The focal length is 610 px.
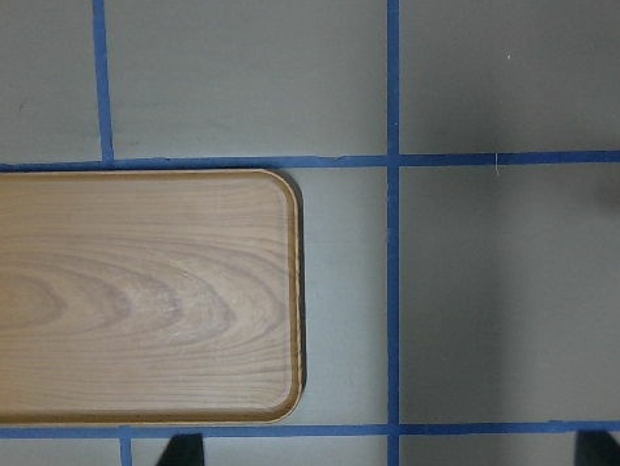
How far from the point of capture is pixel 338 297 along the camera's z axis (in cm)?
52.8

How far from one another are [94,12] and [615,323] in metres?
0.516

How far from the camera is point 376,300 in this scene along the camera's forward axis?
52.7 centimetres

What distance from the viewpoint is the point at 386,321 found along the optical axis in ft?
1.736

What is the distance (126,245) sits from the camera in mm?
532

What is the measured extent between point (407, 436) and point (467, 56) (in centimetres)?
33.5

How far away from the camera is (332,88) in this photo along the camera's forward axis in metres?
0.504

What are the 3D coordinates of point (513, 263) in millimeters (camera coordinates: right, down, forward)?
(176, 27, 515)

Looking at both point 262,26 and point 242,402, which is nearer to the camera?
point 262,26

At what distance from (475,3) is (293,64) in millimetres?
158

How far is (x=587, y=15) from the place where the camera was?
483mm

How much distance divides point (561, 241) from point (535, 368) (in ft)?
0.377

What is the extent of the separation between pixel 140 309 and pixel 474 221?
11.80 inches

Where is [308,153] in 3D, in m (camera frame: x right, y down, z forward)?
(-0.002, -0.067, 0.513)

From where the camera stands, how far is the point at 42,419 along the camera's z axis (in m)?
0.558

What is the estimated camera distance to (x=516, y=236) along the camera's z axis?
51.2 cm

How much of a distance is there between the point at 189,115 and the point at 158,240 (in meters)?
0.110

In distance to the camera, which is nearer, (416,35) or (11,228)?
(416,35)

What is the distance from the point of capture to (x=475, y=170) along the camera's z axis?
1.662ft

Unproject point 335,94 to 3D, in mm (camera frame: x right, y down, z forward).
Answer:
(21, -116, 505)

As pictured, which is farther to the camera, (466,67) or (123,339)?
(123,339)
